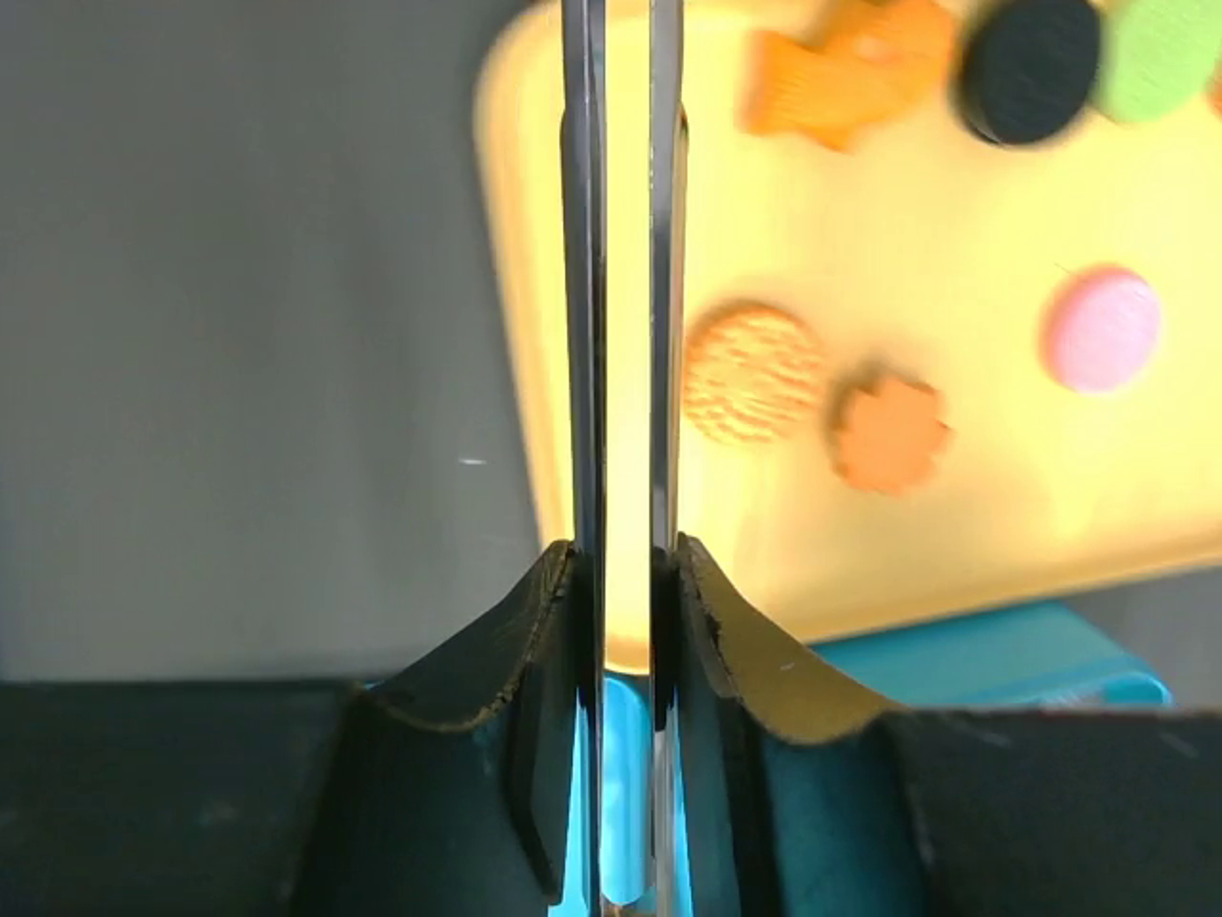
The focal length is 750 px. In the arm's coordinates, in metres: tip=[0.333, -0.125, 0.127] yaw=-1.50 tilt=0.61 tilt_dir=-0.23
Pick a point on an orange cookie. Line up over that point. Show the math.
Orange cookie: at (753, 362)
Where the gripper would land: (564, 427)
Error right in the image ≈ 0.063 m
Error up in the image ≈ 0.021 m
Image right, in the arm's axes = (cos(yaw), sin(yaw)) = (cos(-1.50), sin(-1.50)) = (0.071, -0.997)
Image up, in the arm's axes = (-sin(yaw), cos(yaw)) = (0.997, 0.071)
Move = error right · image right + error up · image up = 0.063 · (0.071, -0.997) + 0.021 · (0.997, 0.071) = (0.025, -0.061) m
Goal = tip + move = (0.333, -0.125) + (0.025, -0.061) = (0.358, -0.186) m
Distance to move = √(0.025² + (-0.061)²) = 0.066 m
Lined up already (within 0.02 m)? 0.066 ≥ 0.02, so no
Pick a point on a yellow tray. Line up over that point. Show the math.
Yellow tray: at (923, 247)
Where the gripper would land: (564, 427)
Error right in the image ≈ 0.123 m
Error up in the image ≈ 0.056 m
Image right, in the arm's axes = (cos(yaw), sin(yaw)) = (cos(-1.50), sin(-1.50)) = (0.071, -0.997)
Image up, in the arm's axes = (-sin(yaw), cos(yaw)) = (0.997, 0.071)
Move = error right · image right + error up · image up = 0.123 · (0.071, -0.997) + 0.056 · (0.997, 0.071) = (0.065, -0.119) m
Goal = tip + move = (0.333, -0.125) + (0.065, -0.119) = (0.398, -0.244) m
Distance to move = √(0.065² + (-0.119)²) = 0.136 m
Lined up already (within 0.02 m)? 0.136 ≥ 0.02, so no
